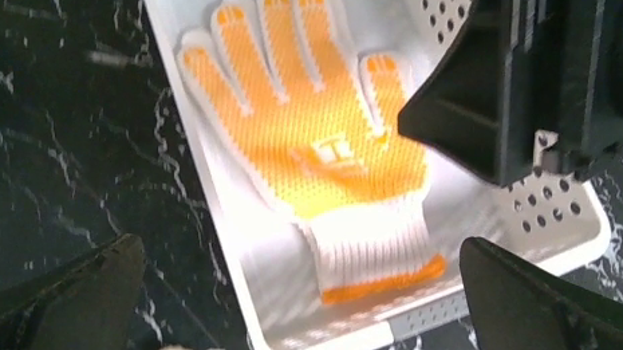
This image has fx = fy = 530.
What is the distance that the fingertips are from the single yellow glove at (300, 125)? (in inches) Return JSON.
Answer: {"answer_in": 8.4}
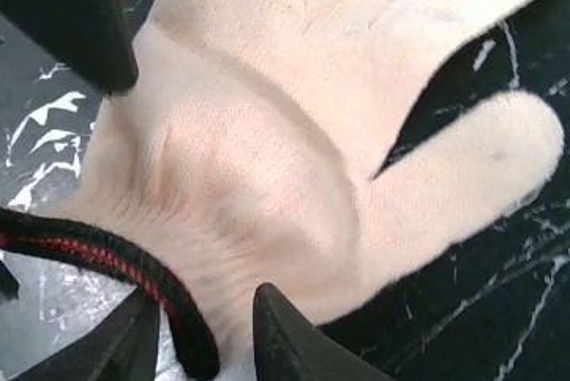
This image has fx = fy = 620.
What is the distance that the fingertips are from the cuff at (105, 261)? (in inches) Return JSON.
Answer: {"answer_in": 1.1}
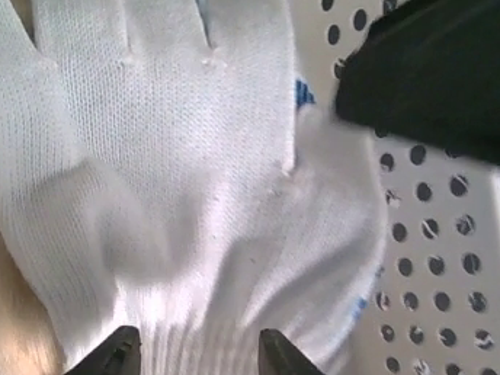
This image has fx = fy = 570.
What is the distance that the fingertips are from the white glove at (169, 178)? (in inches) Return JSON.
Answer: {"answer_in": 2.3}
